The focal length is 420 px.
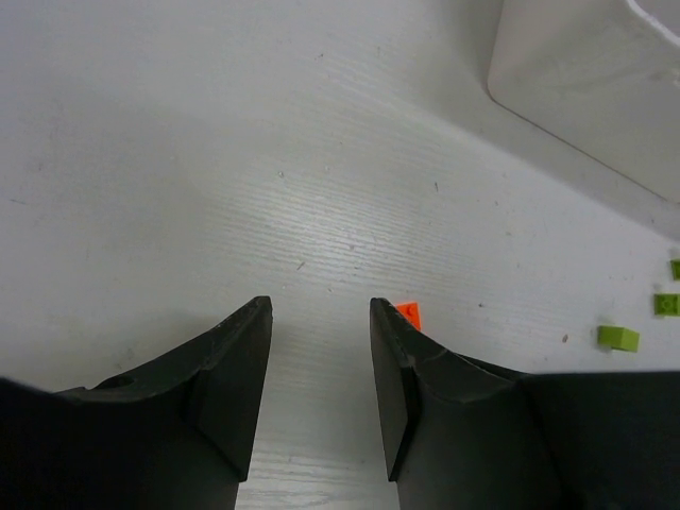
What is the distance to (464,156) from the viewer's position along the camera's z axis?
24.5 cm

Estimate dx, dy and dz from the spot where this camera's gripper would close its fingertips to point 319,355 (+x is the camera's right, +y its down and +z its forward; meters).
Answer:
(-0.005, 0.030, 0.053)

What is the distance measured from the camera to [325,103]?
8.42 inches

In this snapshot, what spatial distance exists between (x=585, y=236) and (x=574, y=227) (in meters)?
0.012

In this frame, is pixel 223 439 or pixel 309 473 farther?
pixel 309 473

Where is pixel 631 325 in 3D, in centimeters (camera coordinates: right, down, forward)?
(20.4, 4.6, 29.0)

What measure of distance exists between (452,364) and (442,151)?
0.591ft

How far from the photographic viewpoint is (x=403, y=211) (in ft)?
0.743

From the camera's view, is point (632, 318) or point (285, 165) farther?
point (632, 318)

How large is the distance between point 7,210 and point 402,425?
6.66 inches

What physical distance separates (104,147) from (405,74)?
6.27 inches

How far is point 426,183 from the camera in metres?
0.234

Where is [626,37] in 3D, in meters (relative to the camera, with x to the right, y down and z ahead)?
(0.124, -0.097, 0.179)

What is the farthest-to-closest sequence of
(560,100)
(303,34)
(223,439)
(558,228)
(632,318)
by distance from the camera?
(632,318), (558,228), (560,100), (303,34), (223,439)

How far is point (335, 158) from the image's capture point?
0.214 metres

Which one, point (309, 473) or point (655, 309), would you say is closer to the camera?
point (309, 473)

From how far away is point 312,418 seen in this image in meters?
0.199

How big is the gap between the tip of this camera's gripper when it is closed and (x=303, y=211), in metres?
0.070

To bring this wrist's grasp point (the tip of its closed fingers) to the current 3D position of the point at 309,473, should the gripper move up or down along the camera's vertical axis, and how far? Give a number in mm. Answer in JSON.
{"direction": "down", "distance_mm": 85}

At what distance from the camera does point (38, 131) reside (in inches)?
6.51

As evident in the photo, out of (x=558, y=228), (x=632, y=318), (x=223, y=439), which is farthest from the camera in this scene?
(x=632, y=318)

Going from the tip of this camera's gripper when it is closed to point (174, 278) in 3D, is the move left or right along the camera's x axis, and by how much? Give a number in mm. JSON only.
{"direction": "left", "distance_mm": 67}

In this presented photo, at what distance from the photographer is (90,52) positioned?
175 mm

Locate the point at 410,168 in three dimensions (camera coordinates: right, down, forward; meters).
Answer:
(0.038, -0.051, 0.231)

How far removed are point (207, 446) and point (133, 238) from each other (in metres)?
0.124

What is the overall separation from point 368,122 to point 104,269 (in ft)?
0.478

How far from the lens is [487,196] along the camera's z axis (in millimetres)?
250
